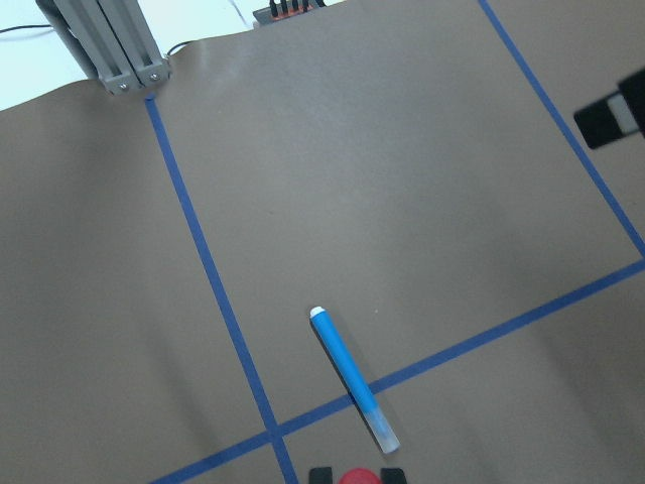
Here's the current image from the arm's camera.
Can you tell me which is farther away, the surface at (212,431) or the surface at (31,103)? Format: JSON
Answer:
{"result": "surface at (31,103)"}
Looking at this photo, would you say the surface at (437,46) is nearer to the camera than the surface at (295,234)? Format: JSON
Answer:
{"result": false}
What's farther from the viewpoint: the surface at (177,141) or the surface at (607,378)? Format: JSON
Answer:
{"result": "surface at (177,141)"}
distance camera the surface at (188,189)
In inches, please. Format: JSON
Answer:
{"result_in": 18.4}
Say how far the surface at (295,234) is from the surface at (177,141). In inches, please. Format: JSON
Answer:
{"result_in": 6.3}
